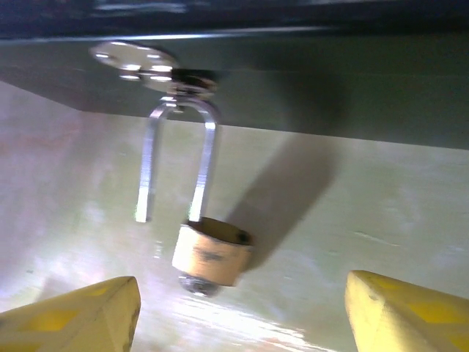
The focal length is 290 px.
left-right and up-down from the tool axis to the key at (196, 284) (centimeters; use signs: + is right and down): (-2.1, 3.4)
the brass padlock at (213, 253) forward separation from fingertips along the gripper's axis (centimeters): 2.6
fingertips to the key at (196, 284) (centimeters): 5.3
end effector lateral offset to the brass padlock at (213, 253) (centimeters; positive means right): -1.1
